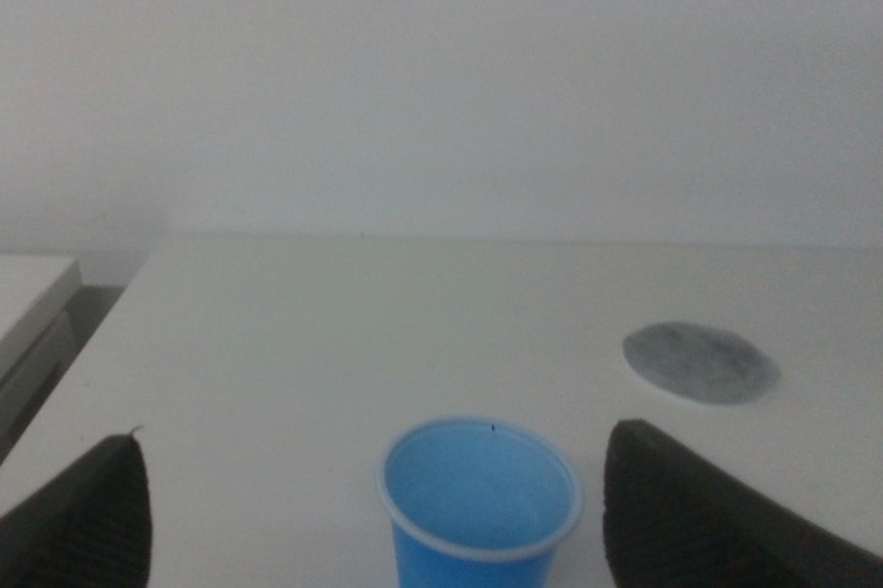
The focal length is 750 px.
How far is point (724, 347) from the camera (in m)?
0.48
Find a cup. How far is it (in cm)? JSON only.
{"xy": [479, 487], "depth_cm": 30.7}
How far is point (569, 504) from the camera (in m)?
0.28
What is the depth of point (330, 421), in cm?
41.7
